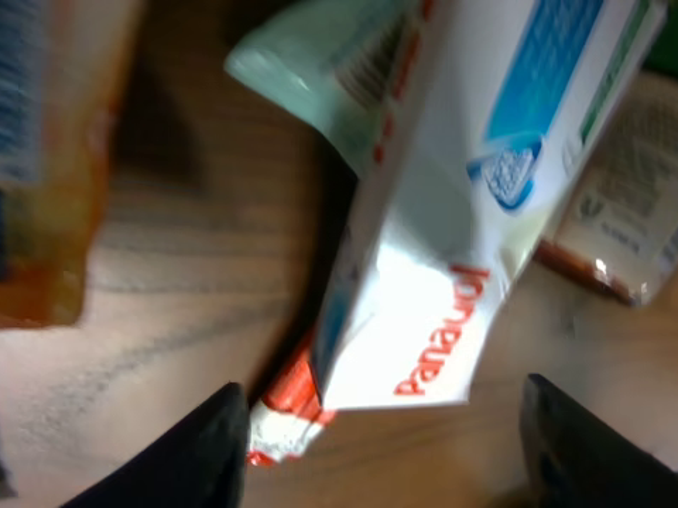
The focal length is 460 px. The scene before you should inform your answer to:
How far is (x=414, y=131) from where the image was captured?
0.315 ft

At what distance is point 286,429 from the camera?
0.17 metres

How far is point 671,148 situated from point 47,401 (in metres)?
0.19

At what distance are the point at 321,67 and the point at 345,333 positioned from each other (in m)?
0.07

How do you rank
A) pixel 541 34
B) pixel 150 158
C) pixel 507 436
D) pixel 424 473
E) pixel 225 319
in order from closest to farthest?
pixel 541 34 → pixel 150 158 → pixel 225 319 → pixel 424 473 → pixel 507 436

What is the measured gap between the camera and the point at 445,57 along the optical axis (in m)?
0.09

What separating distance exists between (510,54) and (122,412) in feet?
0.49

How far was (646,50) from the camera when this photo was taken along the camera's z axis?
0.319 ft

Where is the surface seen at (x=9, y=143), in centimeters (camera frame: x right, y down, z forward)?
(-4.6, -1.6, 6.8)

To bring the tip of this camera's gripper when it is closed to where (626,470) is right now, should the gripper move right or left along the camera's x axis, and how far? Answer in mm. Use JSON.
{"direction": "right", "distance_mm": 30}

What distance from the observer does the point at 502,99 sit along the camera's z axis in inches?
3.61

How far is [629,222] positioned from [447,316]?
6.2 centimetres

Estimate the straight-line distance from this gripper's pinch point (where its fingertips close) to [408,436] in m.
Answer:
0.14

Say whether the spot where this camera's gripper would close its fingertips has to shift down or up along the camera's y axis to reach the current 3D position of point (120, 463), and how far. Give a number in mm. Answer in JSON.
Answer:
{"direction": "down", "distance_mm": 35}

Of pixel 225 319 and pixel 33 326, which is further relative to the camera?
pixel 225 319

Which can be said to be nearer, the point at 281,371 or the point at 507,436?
the point at 281,371

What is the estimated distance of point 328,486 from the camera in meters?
0.21

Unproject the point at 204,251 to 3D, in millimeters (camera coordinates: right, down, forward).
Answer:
(-40, -1, 140)

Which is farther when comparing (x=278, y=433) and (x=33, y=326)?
(x=278, y=433)

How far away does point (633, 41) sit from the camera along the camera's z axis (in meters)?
0.09

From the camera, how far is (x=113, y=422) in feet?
0.49

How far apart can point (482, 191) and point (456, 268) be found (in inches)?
0.80

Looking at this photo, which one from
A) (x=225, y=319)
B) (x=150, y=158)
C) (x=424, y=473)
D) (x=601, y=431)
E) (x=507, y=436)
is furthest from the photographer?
(x=507, y=436)

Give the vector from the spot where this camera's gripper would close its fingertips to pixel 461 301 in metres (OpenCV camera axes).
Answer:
(0.024, -0.022, 0.020)

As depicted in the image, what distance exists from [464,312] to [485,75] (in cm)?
5.8

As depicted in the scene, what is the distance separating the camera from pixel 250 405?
6.72 inches

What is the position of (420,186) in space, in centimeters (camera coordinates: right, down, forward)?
(1.8, -1.5, 10.0)
